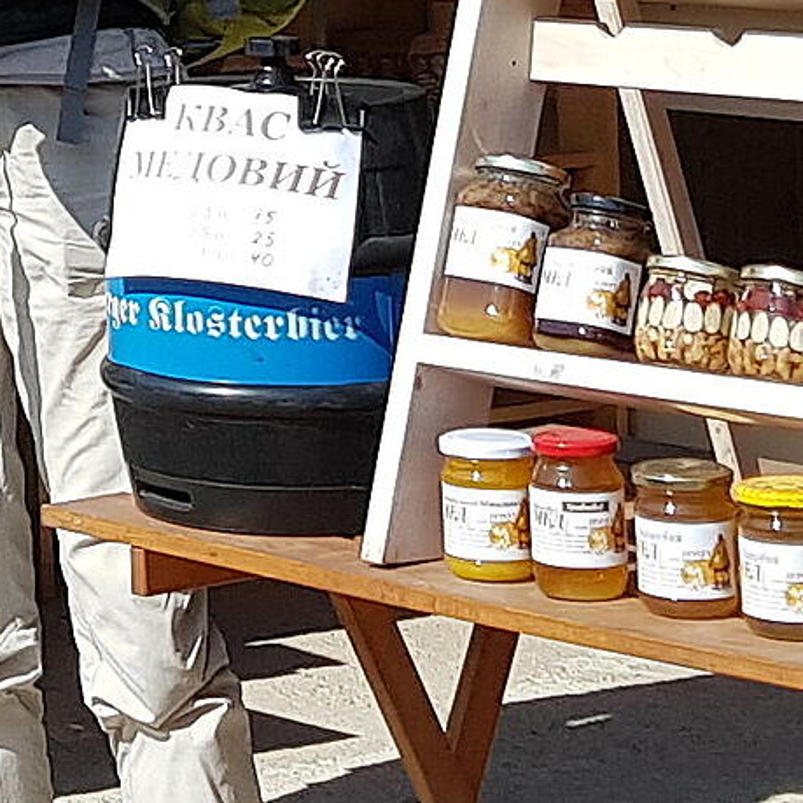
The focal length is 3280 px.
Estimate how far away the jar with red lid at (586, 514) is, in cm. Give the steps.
Opposite edges: (572, 427), (582, 602)
Real span ≈ 13.5 cm
Apparent span = √((582 − 572)² + (602 − 427)²) = 175 px
Distance = focal length × real span / apparent span = 3280 × 13.5 / 175 = 253.0 cm
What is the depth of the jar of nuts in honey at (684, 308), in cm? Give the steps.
Opposite edges: (685, 256), (685, 370)
Real span ≈ 8.8 cm
Apparent span = 370 − 256 = 114 px
Distance = focal length × real span / apparent span = 3280 × 8.8 / 114 = 253.2 cm
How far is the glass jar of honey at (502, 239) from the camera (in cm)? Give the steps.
Opposite edges: (520, 157), (485, 342)
Real span ≈ 15.0 cm
Apparent span = √((520 − 485)² + (342 − 157)²) = 188 px
Distance = focal length × real span / apparent span = 3280 × 15.0 / 188 = 261.7 cm
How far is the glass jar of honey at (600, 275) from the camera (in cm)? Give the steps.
Opposite edges: (609, 197), (576, 354)
Real span ≈ 12.7 cm
Apparent span = √((609 − 576)² + (354 − 197)²) = 160 px
Distance = focal length × real span / apparent span = 3280 × 12.7 / 160 = 260.4 cm
